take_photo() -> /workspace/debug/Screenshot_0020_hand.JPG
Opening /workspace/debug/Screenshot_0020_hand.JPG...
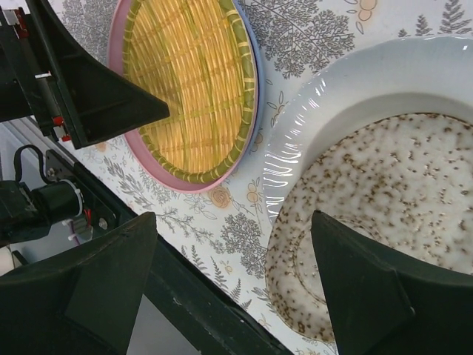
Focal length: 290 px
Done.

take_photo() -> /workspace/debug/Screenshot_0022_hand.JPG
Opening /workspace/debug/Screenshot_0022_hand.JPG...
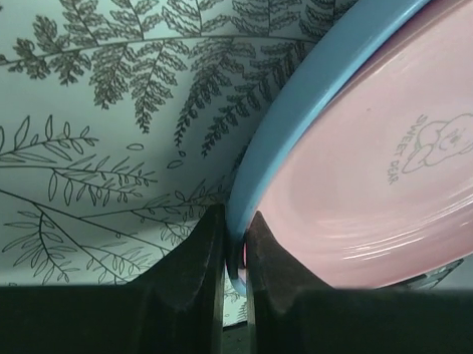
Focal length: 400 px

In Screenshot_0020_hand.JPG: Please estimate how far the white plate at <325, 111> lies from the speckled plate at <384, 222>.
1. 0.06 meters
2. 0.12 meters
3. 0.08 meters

3.

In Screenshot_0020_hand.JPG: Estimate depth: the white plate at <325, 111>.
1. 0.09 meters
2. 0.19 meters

2.

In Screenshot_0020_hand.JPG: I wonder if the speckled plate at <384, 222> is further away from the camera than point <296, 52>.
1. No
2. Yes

1.

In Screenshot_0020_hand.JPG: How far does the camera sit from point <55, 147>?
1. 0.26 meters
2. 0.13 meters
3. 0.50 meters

3.

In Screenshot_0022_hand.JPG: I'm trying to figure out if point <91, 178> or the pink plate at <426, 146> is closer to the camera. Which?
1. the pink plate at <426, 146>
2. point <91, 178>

2.

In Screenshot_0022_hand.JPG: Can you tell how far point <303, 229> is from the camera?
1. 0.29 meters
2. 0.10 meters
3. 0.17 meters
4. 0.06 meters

3.

